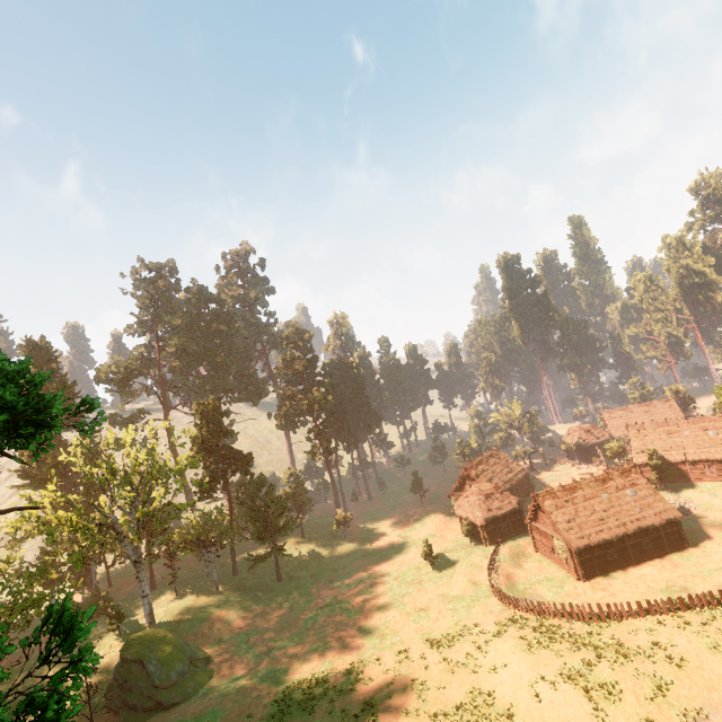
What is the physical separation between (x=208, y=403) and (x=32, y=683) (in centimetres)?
3097

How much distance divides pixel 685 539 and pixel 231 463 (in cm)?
5359

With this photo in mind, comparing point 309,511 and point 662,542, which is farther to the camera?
point 309,511

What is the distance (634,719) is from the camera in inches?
749

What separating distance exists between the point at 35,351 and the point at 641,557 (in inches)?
3431

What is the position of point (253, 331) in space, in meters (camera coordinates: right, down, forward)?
(-23.04, -6.39, 77.19)

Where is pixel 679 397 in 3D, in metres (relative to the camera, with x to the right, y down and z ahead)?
(64.89, 7.46, 73.50)

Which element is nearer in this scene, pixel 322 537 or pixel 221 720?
pixel 221 720

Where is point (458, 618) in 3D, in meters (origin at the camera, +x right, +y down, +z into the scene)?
(8.83, 23.32, 32.66)

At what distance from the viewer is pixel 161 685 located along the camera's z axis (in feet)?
101

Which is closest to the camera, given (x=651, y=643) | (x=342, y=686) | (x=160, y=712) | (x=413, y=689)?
(x=651, y=643)

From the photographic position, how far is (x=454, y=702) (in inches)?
944

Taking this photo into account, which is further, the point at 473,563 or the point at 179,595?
the point at 179,595

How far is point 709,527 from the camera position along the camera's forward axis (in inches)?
1538

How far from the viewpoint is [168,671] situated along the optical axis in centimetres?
3178

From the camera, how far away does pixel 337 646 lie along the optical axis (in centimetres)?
3338

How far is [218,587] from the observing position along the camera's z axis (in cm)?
4531

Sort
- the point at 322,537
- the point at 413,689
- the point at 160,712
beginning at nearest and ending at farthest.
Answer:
the point at 413,689, the point at 160,712, the point at 322,537

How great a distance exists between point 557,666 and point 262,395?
59604 mm

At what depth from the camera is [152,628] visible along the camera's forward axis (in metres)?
34.9

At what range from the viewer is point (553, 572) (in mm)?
38562

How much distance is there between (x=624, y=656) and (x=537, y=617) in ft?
24.4

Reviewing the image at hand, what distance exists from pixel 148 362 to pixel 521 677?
228 ft
